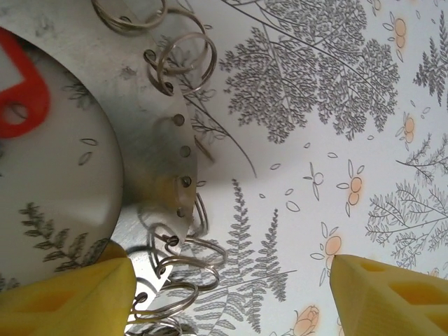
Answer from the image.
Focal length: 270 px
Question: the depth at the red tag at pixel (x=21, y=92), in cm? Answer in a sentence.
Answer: The camera sees the red tag at pixel (x=21, y=92) at a depth of 7.3 centimetres.

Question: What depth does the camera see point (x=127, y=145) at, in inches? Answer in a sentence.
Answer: Measured from the camera, point (x=127, y=145) is 3.6 inches away.

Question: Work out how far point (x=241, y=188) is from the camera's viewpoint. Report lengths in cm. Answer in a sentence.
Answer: The depth of point (x=241, y=188) is 11.8 centimetres.

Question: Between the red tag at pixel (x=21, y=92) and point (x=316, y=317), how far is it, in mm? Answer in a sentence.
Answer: The segment joining point (x=316, y=317) and the red tag at pixel (x=21, y=92) has a length of 170 millimetres.

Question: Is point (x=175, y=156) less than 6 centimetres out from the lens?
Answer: no

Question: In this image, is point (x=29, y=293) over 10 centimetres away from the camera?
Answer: no

